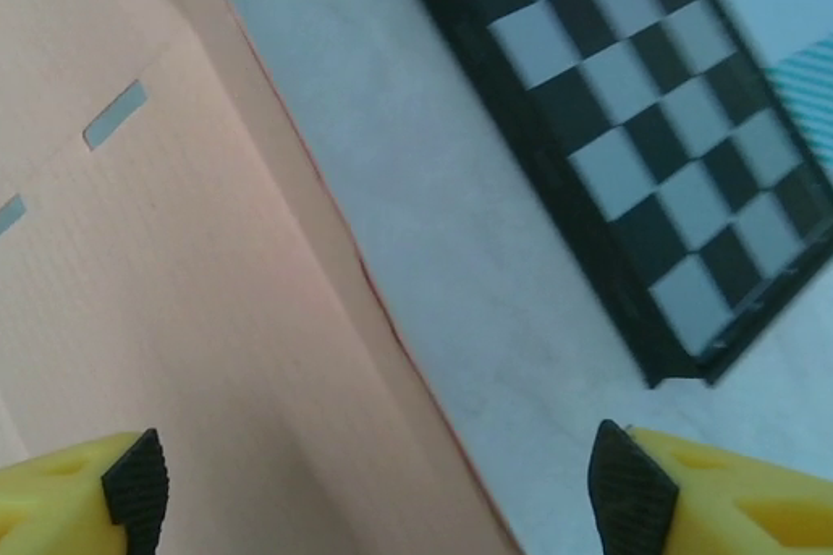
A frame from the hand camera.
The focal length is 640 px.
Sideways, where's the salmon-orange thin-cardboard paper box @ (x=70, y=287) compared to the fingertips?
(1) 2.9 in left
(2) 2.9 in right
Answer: 1
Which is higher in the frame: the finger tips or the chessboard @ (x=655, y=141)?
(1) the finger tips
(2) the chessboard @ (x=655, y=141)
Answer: 2
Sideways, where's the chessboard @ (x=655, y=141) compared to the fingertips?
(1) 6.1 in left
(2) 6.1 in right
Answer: 2
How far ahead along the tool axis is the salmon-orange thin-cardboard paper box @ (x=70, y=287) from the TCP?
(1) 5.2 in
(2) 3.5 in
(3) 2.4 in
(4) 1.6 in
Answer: 3
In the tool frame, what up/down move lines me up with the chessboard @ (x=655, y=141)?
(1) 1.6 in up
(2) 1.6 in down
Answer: 2
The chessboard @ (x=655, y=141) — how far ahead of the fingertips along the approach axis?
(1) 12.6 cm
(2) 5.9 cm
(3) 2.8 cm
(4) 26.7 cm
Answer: 4
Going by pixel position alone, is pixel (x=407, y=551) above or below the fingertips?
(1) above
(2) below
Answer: 2
